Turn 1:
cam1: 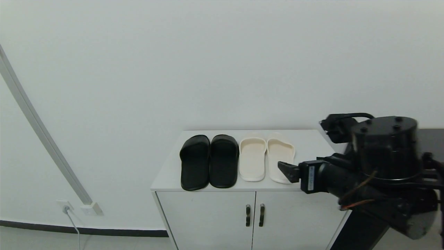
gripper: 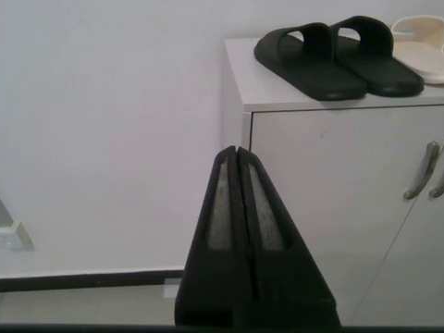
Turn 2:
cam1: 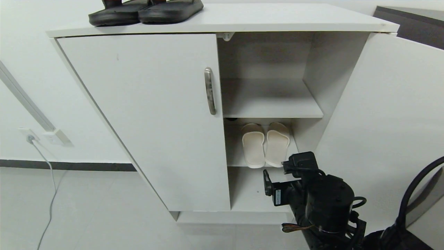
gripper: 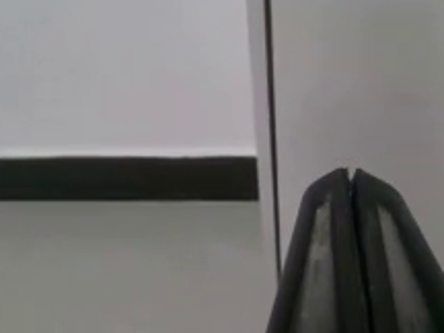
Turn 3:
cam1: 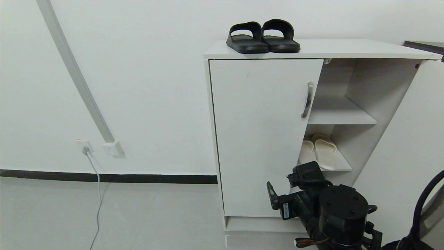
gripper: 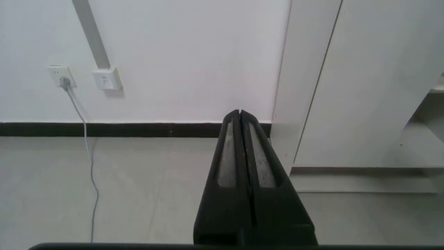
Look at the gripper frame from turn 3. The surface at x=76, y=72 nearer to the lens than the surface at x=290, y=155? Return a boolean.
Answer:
false
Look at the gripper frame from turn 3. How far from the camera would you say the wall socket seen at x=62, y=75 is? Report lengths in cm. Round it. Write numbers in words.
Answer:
seventy-four centimetres
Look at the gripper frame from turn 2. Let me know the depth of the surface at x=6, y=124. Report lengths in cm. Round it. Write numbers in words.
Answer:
seventy-eight centimetres
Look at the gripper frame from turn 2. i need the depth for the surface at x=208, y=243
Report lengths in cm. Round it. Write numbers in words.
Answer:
seventy-eight centimetres
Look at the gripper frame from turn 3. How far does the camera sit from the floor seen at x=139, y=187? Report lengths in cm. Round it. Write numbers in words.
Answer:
seventy-five centimetres
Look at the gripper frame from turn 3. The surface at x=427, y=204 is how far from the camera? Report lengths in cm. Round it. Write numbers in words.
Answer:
seventy-three centimetres
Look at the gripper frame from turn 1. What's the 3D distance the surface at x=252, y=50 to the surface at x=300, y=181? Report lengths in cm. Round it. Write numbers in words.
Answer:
twenty-two centimetres
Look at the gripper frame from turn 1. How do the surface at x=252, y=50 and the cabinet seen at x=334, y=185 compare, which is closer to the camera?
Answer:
the cabinet seen at x=334, y=185
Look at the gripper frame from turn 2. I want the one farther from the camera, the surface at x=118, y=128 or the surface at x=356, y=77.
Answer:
the surface at x=118, y=128
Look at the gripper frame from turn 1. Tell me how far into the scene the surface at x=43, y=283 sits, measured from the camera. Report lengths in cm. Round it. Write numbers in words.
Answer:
ninety centimetres
